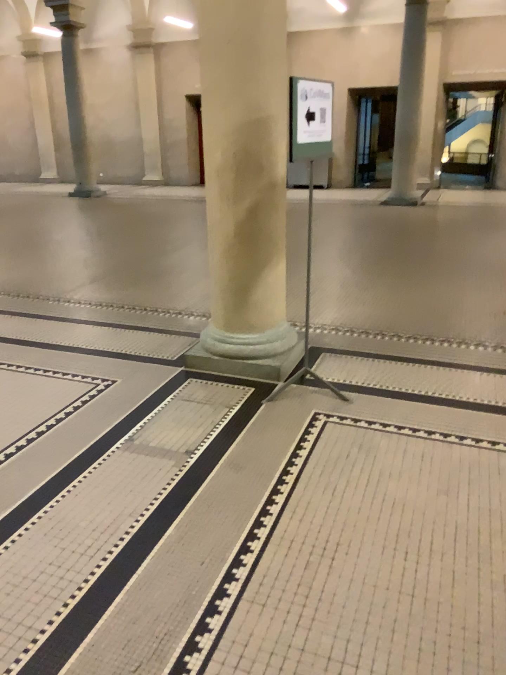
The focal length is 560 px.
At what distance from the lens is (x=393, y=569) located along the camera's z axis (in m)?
2.11

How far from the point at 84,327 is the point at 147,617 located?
3200mm

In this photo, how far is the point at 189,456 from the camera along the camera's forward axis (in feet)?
9.41

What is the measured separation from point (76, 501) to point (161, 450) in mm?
524

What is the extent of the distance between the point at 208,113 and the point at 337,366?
1.87m

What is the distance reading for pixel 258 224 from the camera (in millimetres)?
3551

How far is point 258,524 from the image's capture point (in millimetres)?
2350

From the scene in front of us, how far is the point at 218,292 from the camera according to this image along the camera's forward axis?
379cm

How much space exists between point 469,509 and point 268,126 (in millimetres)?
2365

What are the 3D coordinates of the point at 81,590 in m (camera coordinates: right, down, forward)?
(-0.62, 0.94, 2.02)

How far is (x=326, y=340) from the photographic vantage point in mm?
4391

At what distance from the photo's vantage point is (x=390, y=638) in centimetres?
182

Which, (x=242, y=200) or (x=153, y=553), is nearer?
(x=153, y=553)

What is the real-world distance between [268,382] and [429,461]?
1.24 m

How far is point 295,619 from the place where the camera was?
1.90m

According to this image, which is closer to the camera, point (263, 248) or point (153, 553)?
point (153, 553)

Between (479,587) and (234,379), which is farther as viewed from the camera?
(234,379)

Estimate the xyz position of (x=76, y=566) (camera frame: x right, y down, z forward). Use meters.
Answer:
(-0.67, 0.90, 2.13)

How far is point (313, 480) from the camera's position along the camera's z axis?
266 centimetres

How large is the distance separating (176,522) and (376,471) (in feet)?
3.27

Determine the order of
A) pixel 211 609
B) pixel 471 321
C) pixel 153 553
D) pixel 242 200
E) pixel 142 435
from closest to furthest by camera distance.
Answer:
pixel 211 609 < pixel 153 553 < pixel 142 435 < pixel 242 200 < pixel 471 321

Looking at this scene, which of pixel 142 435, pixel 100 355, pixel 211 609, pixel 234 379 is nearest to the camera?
pixel 211 609

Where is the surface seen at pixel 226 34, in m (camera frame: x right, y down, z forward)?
(-0.15, -1.71, 3.23)
